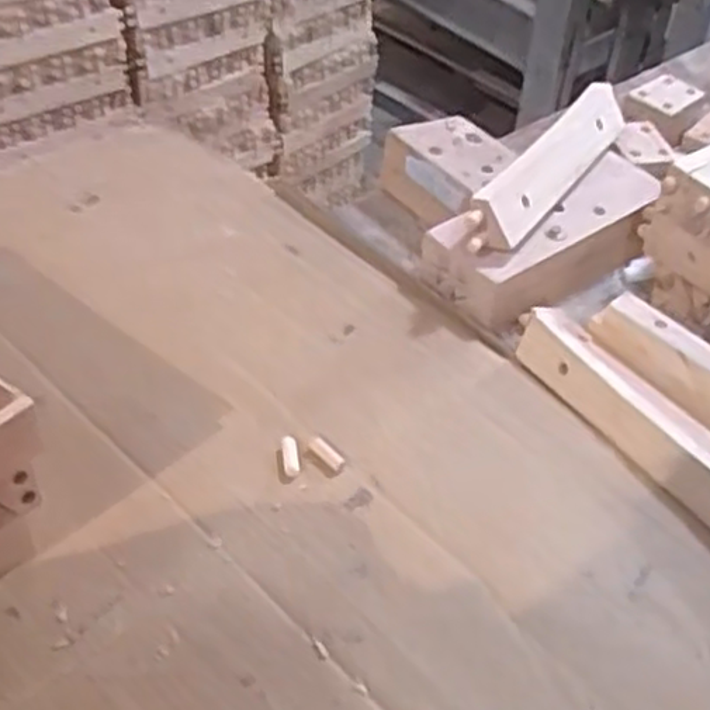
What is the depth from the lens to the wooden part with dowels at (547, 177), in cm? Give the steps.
Edges: (483, 235), (620, 106)
Actual span across the view ≈ 16.2 cm
Apparent span = √((620 - 483)² + (235 - 106)²) = 188 px
Focal length ≈ 910 px
Depth = focal length · actual span / apparent span = 910 · 16.2 / 188 = 78.4 cm
